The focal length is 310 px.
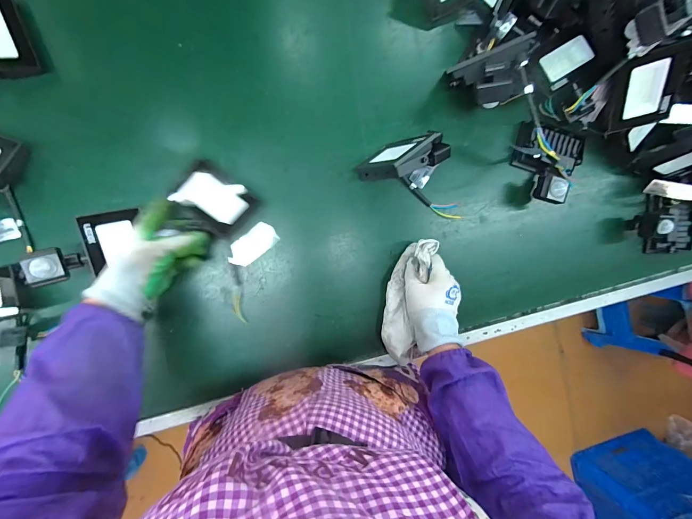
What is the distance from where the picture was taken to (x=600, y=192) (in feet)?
1.780

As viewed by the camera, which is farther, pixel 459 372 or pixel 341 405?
pixel 459 372

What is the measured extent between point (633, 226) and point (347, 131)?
53.1cm

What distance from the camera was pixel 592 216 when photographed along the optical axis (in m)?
0.547

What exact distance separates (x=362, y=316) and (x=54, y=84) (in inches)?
21.40

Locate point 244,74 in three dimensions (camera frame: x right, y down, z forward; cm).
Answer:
(-14.8, -27.1, 44.9)

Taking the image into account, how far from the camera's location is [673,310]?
1176 mm

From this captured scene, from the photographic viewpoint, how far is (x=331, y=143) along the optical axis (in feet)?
1.543

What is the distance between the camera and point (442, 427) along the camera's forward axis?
0.391 metres

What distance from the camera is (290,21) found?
46.4 centimetres

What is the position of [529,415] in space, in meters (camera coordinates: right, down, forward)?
(0.943, 0.798, 1.580)

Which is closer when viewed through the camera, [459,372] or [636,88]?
[459,372]

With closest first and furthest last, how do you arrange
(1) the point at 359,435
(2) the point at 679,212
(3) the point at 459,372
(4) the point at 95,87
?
1. (1) the point at 359,435
2. (3) the point at 459,372
3. (4) the point at 95,87
4. (2) the point at 679,212

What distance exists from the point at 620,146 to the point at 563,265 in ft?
0.728

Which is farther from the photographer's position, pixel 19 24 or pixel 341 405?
pixel 19 24

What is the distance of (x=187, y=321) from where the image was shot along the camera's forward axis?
1.527 feet

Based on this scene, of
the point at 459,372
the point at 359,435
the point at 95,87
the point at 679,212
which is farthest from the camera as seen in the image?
the point at 679,212

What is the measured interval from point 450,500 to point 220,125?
49.9cm

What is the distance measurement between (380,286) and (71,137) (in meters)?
0.499

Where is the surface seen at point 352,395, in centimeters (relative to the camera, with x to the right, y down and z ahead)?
(0.7, 16.4, 37.0)

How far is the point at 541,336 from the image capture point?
4.982ft

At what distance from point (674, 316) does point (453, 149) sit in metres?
1.340

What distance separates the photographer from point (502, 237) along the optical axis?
52.7 centimetres
